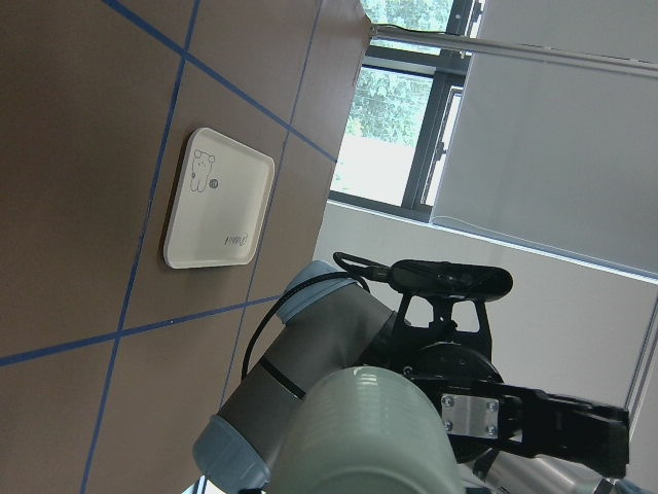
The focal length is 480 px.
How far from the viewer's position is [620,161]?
220.5 centimetres

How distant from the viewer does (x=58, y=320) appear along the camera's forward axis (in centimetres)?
56.0

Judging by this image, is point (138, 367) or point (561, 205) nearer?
point (138, 367)

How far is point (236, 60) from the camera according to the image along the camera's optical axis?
2.507 ft

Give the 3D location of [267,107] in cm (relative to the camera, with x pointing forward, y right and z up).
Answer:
(90.8, -11.6, 26.9)

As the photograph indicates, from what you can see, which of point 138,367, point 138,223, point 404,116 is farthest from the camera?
point 404,116

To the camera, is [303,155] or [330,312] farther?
[303,155]

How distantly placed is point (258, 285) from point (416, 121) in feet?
6.027

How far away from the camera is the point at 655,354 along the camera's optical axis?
1167mm

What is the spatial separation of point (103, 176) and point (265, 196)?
45.5cm

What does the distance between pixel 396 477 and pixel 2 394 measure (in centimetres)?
53.8

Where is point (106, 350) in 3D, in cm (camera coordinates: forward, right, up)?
(65.6, -30.6, -13.9)

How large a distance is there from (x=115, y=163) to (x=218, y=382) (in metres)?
0.602

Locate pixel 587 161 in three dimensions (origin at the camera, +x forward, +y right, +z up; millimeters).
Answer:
(2249, 1220, 415)

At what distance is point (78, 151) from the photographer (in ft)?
1.717

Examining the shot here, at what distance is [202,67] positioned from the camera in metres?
0.687

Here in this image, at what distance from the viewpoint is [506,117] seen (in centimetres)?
235.7

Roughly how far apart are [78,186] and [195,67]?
249 mm

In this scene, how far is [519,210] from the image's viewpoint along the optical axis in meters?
2.354

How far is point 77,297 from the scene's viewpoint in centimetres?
58.0

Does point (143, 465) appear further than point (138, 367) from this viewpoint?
Yes

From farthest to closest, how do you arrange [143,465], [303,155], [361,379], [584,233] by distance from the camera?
[584,233], [303,155], [143,465], [361,379]

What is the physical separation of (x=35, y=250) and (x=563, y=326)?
224.1cm
